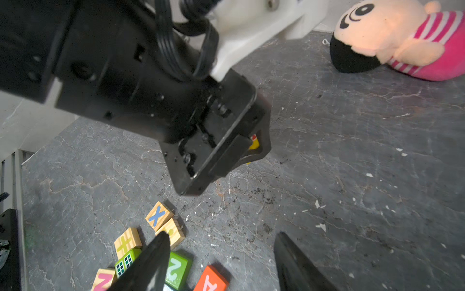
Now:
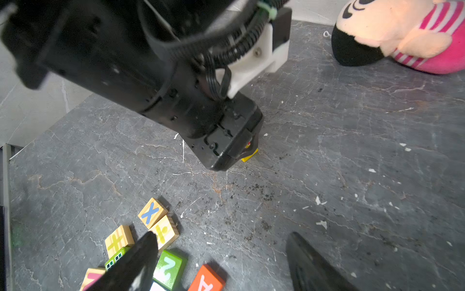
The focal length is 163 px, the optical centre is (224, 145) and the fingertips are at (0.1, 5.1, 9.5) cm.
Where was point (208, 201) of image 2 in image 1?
[212, 204]
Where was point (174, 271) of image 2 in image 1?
[180, 272]
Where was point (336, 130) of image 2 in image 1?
[335, 136]
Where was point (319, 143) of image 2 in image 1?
[318, 148]
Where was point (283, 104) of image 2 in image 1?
[283, 111]
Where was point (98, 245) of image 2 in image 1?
[107, 247]
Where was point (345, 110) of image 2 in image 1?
[344, 116]
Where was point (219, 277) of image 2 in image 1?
[223, 277]
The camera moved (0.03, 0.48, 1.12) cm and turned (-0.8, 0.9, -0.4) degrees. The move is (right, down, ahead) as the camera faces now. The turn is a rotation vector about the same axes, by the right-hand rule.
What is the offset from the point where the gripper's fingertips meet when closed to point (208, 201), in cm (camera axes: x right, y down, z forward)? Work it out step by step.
Match in image 1: (212, 204)
Lens distortion: small
With the camera's turn undone = (212, 204) rotated by (0.8, -0.9, 0.4) degrees = (209, 201)
Parallax in x = 209 − 208 = 1 px, too small to triangulate
Depth ≈ 23.2 cm
Right of the camera ≈ -2.2 cm
Down from the camera ≈ 7.4 cm
Offset = (right, down, depth) − fingertips = (-2.2, 7.4, 23.2) − (0.1, 5.1, 9.5) = (-2.3, 2.3, 13.7) cm
Would the fingertips close on that exact spot? no
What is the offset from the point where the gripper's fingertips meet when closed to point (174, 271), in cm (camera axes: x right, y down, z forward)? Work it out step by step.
Match in image 1: (180, 272)
Lens distortion: small
With the camera's turn undone = (180, 272) rotated by (0.8, -0.9, 0.4) degrees = (177, 269)
Parallax in x = 177 − 174 = 3 px, too small to triangulate
Depth ≈ 18.8 cm
Right of the camera ≈ -5.8 cm
Down from the camera ≈ 13.6 cm
Offset = (right, down, depth) − fingertips = (-5.8, 13.6, 18.8) − (0.1, 5.1, 9.5) = (-5.9, 8.5, 9.3) cm
Would the fingertips close on that exact spot? no
